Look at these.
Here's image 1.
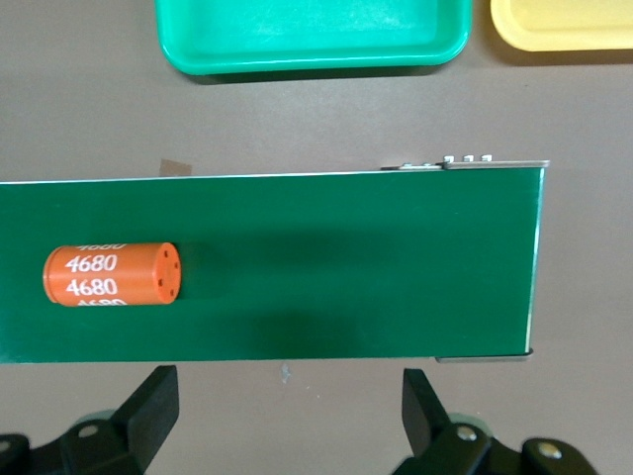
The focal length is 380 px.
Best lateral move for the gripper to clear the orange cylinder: right.
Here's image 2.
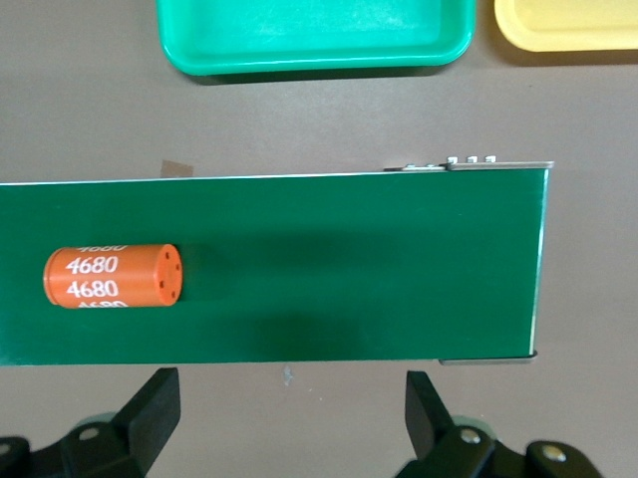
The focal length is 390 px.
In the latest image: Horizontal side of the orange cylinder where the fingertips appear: right
